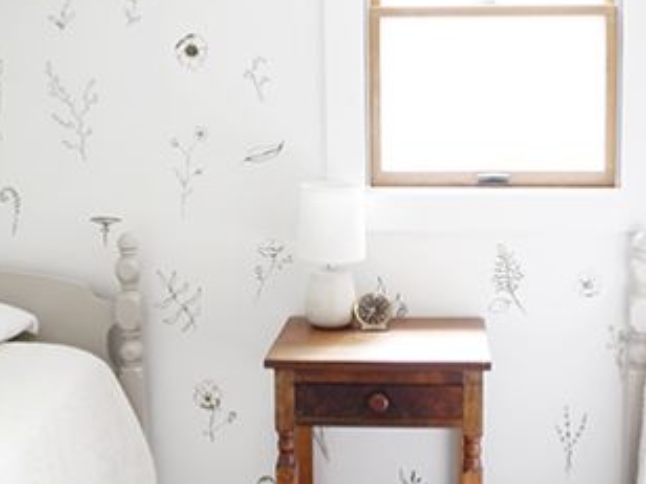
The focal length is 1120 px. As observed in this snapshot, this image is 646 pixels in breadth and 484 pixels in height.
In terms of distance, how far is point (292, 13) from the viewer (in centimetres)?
295

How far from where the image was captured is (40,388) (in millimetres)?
2624

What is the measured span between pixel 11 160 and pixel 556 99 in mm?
1496

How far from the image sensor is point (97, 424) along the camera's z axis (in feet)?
9.04

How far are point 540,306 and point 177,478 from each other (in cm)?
111

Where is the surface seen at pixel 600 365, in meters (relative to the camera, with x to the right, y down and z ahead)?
(0.75, 0.33, 3.00)

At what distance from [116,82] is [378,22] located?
2.38ft

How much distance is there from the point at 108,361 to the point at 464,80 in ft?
4.07

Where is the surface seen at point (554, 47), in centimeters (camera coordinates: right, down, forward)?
(63, -53, 299)

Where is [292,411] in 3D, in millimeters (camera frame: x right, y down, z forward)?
(-70, 398, 2639)

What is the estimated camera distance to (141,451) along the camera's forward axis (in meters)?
2.97

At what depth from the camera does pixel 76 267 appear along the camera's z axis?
3.10 m

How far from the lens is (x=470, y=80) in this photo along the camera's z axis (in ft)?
9.95

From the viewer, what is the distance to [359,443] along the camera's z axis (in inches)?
121

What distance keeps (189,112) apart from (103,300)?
561 mm

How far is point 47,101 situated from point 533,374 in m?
1.51

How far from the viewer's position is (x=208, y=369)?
10.2 feet

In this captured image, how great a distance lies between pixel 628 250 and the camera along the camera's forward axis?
294 centimetres
